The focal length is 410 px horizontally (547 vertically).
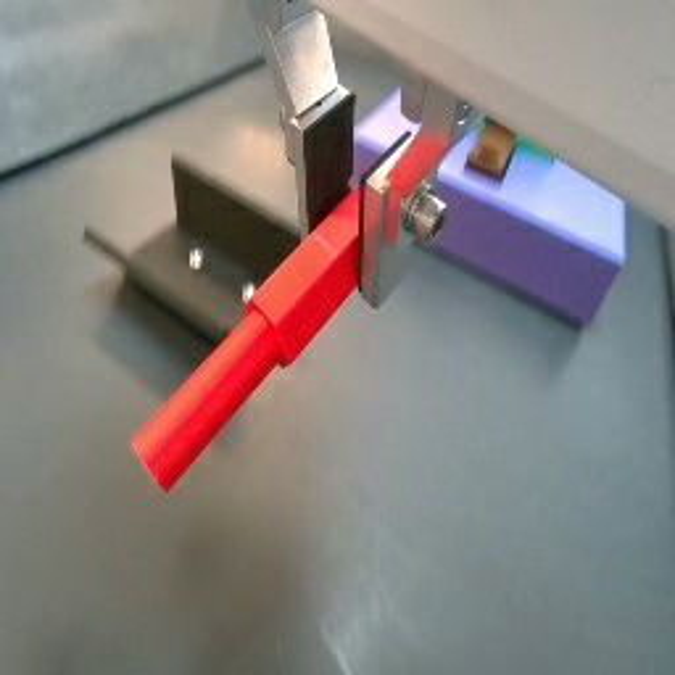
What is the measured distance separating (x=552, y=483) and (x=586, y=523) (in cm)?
2.3

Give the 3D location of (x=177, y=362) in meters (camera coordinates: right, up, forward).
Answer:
(-0.099, -0.012, 0.267)

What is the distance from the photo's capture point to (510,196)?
336 millimetres

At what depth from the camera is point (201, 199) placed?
0.315m

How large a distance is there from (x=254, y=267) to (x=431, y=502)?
0.179m

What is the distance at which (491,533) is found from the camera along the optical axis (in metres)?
0.227

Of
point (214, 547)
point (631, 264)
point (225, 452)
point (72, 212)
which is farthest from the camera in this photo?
point (631, 264)

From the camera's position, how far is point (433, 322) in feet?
1.054

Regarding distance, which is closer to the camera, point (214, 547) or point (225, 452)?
point (214, 547)

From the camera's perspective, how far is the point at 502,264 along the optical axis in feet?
1.144

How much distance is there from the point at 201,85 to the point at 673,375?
53.8 centimetres

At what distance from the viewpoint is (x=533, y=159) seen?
0.386m

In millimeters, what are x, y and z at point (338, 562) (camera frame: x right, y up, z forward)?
(4, -86, 208)

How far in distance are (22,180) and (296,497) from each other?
1.088 feet

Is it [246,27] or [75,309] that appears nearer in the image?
[75,309]

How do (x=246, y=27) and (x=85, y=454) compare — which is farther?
(x=246, y=27)

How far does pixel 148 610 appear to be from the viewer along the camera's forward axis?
185 mm

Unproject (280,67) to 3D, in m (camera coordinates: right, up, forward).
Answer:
(-0.015, 0.062, 0.124)

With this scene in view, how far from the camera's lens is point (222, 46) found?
54.3 cm

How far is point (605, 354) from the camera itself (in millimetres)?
326

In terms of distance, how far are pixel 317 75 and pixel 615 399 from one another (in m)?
0.287

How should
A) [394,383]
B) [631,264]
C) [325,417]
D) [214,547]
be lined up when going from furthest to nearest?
[631,264], [394,383], [325,417], [214,547]

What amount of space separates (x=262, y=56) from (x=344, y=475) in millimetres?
525
